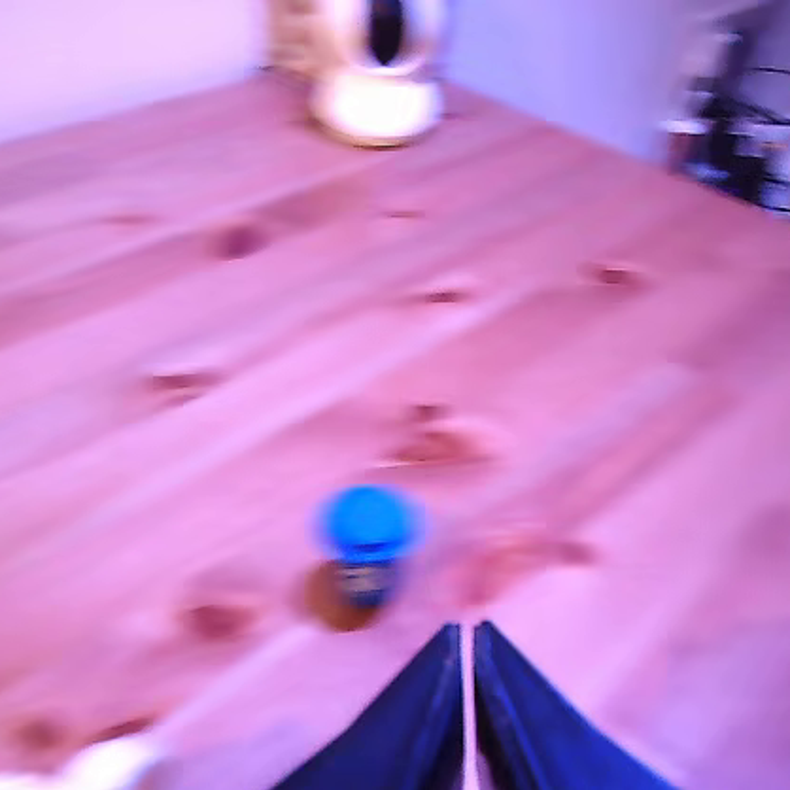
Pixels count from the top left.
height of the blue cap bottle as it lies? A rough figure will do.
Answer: roughly 0.04 m
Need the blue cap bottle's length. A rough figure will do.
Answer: roughly 0.05 m
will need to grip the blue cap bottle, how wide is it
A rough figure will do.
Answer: roughly 0.03 m
